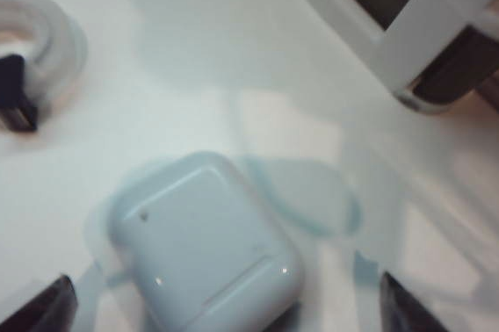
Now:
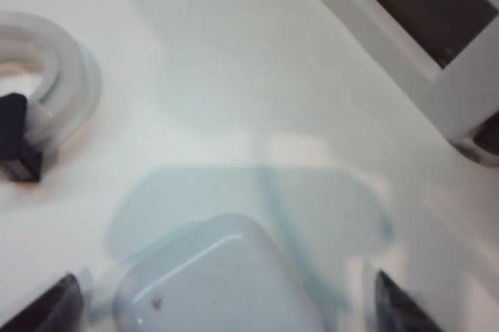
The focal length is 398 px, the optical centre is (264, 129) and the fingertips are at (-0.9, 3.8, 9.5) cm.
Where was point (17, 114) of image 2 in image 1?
[17, 71]
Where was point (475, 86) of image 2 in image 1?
[410, 44]
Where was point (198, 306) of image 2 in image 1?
[178, 219]
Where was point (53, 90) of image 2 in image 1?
[45, 54]
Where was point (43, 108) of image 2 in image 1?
[37, 69]
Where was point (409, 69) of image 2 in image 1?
[358, 33]
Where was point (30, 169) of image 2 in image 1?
[28, 118]
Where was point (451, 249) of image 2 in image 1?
[392, 181]
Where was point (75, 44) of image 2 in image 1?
[64, 15]
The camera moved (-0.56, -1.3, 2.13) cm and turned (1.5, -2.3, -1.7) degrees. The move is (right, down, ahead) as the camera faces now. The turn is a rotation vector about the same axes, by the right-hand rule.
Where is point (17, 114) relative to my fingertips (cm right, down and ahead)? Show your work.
In image 1: (17, 71)
Lens distortion: small
Corrected for the turn = (17, 71) rotated by (-1.5, 2.3, 1.7) degrees = (41, 76)
Disparity in y = 76 − 114 = -38 px
Pixels from centre = 76 − 129 = -53 px
Depth = (focal length × move down − pixels from centre × move ahead) ÷ disparity = (398 × (-1.3) − (-53) × 2.13) ÷ (-38) = (-517.4 − (-112.89)) ÷ (-38) = -404.51 ÷ (-38) = 10.6 cm
Right of the camera = (x − centre x) × depth ÷ focal length = (17 − 264) × 10.6 ÷ 398 = -6.6 cm
Down from the camera = (y − centre y) × depth ÷ focal length = (114 − 129) × 10.6 ÷ 398 = -0.4 cm
Offset = (right, down, depth) − fingertips = (-6.6, -0.4, 10.6) − (-0.9, 3.8, 9.5) = (-5.7, -4.2, 1.1) cm
Between the fingers? no
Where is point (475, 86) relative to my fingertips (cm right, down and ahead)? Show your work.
In image 1: (410, 44)
Lens distortion: small
Corrected for the turn = (410, 44) rotated by (-1.5, 2.3, 1.7) degrees = (430, 58)
Disparity in x = 430 − 475 = -45 px
Pixels from centre = 430 − 264 = 166 px
Depth = (focal length × move right − pixels from centre × move ahead) ÷ disparity = (398 × (-0.56) − 166 × 2.13) ÷ (-45) = (-222.88 − 353.58) ÷ (-45) = -576.46 ÷ (-45) = 12.8 cm
Right of the camera = (x − centre x) × depth ÷ focal length = (475 − 264) × 12.8 ÷ 398 = 6.8 cm
Down from the camera = (y − centre y) × depth ÷ focal length = (86 − 129) × 12.8 ÷ 398 = -1.4 cm
Offset = (right, down, depth) − fingertips = (6.8, -1.4, 12.8) − (-0.9, 3.8, 9.5) = (7.7, -5.2, 3.3) cm
Between the fingers? no
